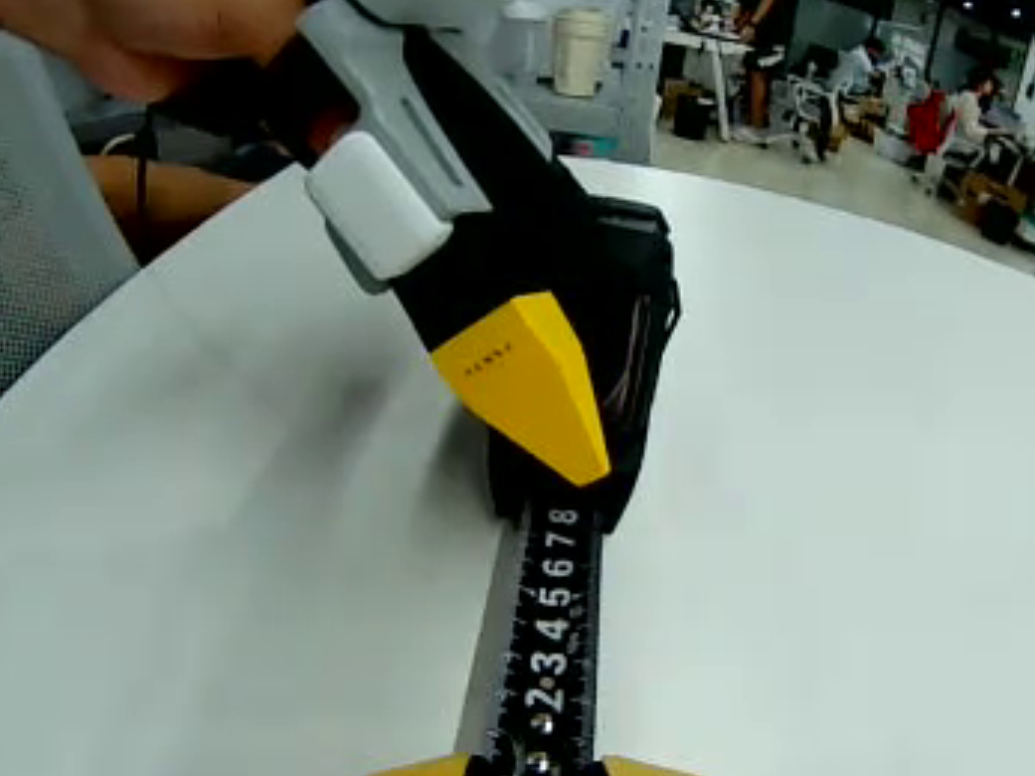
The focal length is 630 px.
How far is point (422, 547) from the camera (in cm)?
18.5
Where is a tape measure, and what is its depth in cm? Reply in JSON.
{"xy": [544, 687], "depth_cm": 12.9}
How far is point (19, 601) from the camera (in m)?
0.146
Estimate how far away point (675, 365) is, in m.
0.273
